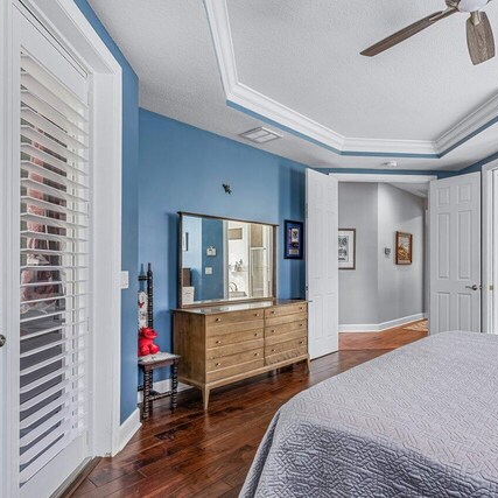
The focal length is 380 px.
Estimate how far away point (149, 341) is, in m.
2.877
